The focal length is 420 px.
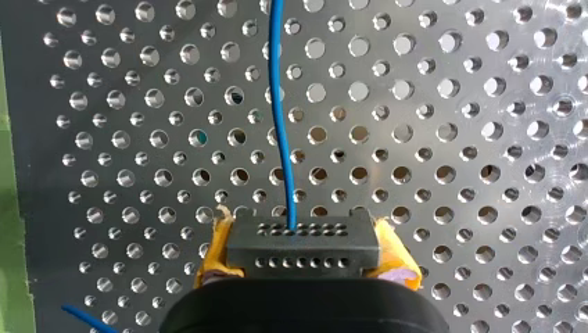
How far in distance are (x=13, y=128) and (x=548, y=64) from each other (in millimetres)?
262

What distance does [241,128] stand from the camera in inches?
8.08

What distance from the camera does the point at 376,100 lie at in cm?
19.6

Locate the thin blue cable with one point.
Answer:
[280, 125]

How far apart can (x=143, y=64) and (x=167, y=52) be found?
14mm

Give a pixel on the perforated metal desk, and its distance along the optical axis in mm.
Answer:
(451,139), 197 mm

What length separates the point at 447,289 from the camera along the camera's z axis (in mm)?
216

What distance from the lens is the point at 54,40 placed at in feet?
0.676

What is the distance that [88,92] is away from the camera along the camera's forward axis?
21.0cm

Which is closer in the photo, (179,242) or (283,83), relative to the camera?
(283,83)

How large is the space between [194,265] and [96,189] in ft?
0.214

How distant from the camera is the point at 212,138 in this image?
20.8 cm

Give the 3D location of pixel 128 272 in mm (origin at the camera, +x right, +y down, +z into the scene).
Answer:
(-92, 52, 229)

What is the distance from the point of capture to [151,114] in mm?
209

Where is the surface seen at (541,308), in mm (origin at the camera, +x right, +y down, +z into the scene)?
(123, 65, 210)

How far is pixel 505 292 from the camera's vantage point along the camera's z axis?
0.685 feet

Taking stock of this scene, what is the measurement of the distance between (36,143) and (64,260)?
6.5 centimetres

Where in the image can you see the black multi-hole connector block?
[301,239]

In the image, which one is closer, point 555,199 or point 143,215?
point 555,199
